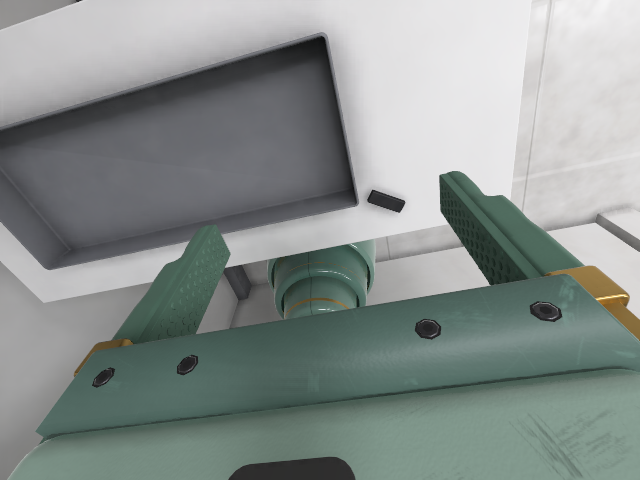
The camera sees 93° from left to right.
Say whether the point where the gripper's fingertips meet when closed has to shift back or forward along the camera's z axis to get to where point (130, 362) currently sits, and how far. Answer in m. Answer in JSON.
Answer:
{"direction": "back", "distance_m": 0.083}

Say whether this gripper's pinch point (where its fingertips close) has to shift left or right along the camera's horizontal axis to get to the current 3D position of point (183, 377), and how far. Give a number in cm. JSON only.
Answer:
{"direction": "left", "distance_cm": 3.1}

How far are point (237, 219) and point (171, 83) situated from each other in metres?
0.17

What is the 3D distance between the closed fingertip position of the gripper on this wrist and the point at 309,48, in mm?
252

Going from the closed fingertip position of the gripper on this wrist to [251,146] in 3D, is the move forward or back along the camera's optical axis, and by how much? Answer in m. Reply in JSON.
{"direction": "forward", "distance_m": 0.223}

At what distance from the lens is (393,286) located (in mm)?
1285

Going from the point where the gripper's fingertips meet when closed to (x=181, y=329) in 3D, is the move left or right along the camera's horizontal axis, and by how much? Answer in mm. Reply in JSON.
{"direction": "left", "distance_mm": 54}

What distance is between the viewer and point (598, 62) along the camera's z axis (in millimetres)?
1024

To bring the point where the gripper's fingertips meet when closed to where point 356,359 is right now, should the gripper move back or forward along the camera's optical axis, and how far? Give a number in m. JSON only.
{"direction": "back", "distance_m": 0.096}

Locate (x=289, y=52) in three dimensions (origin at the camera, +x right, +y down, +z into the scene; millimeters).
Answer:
(-32, -199, 320)

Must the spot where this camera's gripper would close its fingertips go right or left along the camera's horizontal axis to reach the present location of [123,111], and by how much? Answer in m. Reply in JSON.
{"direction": "left", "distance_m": 0.234}

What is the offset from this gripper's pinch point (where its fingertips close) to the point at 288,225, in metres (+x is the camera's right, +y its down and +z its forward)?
(-0.049, -0.010, 0.288)

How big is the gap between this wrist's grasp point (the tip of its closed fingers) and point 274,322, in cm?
9.0

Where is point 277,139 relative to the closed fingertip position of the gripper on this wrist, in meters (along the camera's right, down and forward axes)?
(-0.055, -0.112, 0.217)

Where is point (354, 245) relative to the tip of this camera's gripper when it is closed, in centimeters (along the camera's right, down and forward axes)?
(8.9, 2.6, 65.5)

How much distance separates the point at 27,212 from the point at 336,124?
1.438ft

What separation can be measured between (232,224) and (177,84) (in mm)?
172

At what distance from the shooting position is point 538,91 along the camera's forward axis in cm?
107.5

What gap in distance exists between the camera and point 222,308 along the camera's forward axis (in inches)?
53.13

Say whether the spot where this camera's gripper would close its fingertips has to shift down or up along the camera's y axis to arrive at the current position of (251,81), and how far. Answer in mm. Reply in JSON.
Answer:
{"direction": "up", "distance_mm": 165}
